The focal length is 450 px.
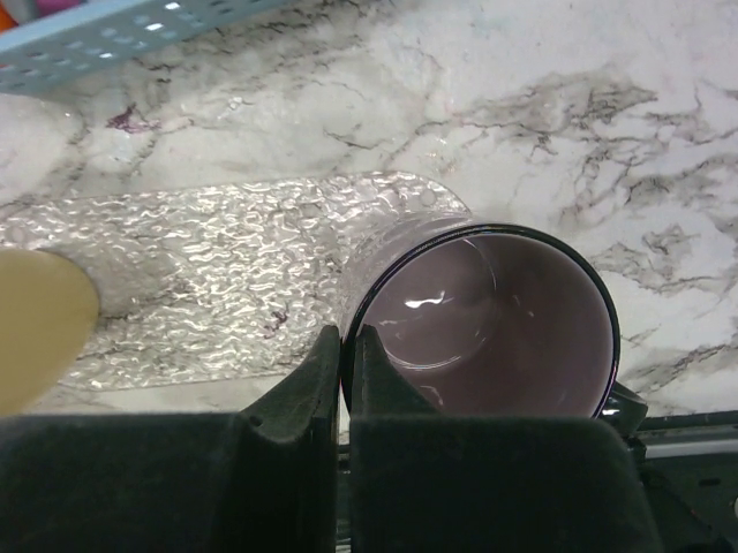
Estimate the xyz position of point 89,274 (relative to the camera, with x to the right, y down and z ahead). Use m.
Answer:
(-0.163, -0.003, 0.258)

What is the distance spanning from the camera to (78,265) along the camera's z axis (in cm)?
25.6

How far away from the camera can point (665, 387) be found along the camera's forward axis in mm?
303

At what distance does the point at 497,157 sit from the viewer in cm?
25.4

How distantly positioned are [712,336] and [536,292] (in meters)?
0.20

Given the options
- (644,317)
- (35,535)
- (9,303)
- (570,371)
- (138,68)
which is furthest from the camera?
(644,317)

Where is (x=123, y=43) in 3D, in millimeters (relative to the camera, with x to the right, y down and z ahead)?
(-110, -105, 198)

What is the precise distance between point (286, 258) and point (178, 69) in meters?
0.11

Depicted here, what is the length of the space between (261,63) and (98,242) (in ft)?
0.44

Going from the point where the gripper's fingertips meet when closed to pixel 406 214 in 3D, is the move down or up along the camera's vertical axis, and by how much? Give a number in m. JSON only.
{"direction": "up", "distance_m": 0.057}

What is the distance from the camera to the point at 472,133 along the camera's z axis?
9.85 inches

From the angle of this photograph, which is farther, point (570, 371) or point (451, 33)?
point (451, 33)

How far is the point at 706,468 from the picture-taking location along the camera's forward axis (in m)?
0.32

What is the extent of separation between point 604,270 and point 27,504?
29.8cm

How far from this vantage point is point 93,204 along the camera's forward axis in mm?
248

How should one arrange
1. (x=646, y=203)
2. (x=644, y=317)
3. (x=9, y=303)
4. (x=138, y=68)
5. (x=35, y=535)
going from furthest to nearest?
1. (x=644, y=317)
2. (x=646, y=203)
3. (x=138, y=68)
4. (x=9, y=303)
5. (x=35, y=535)

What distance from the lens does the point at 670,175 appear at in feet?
0.86

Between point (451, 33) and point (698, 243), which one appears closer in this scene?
point (451, 33)

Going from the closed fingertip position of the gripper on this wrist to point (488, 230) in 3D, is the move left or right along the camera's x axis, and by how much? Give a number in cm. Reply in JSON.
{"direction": "right", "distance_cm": 3.9}

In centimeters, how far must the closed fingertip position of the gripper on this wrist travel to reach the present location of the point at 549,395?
7.5

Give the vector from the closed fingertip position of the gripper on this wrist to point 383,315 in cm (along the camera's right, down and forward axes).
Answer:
(1.1, -0.3, 6.5)

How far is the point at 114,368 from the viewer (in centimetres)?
27.5

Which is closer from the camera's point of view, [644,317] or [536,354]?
[536,354]

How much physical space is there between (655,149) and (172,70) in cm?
27.1

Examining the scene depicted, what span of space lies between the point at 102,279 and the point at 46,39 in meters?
0.14

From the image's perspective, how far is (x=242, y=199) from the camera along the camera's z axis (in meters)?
0.25

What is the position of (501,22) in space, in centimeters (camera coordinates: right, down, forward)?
(6.8, -13.6, 23.6)
